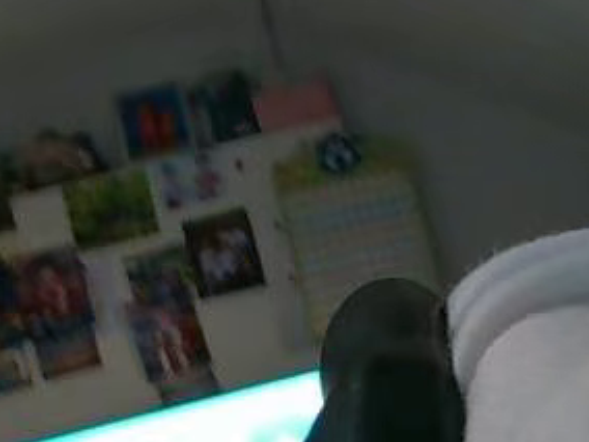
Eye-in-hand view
Depth of point [432, 382] from the viewer?
0.070 m.

Depth to point [413, 430], please.
0.066 m.

Give me the depth of point [554, 256].
0.074 m.

What's the distance to point [488, 333] from the camera position?
0.073 m.

In this picture, how far from the camera is point [459, 326]?
0.075 m.

Give me the depth of point [480, 301].
0.075 m.

